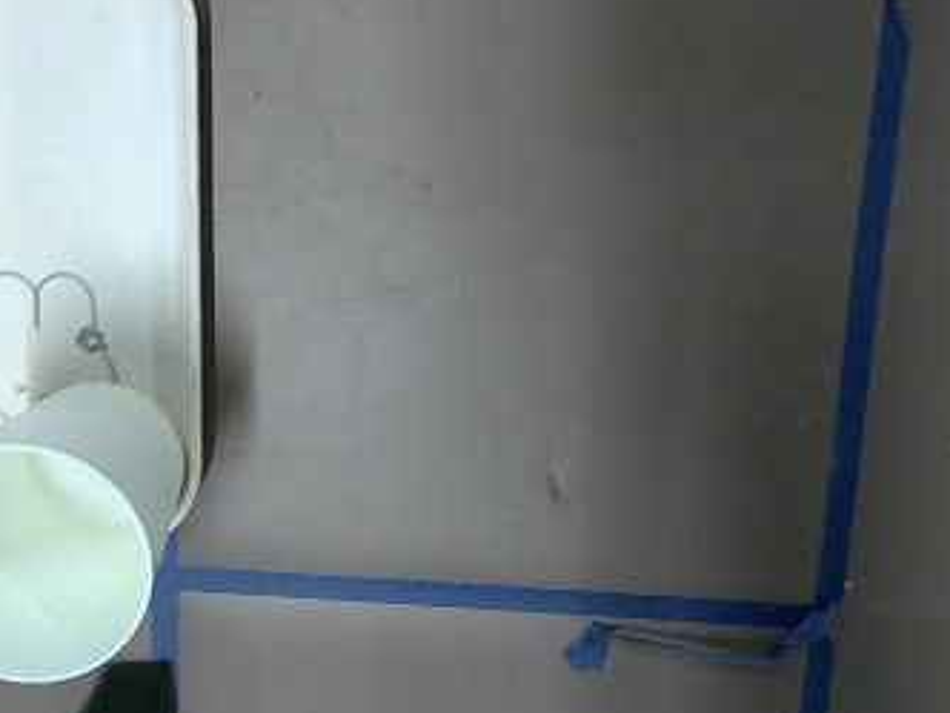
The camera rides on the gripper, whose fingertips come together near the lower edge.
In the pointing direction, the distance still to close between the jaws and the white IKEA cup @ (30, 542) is 28.3 cm.
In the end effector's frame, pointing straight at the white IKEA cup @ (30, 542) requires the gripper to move down.
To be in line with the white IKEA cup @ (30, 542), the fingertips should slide 17.0 cm to the left.
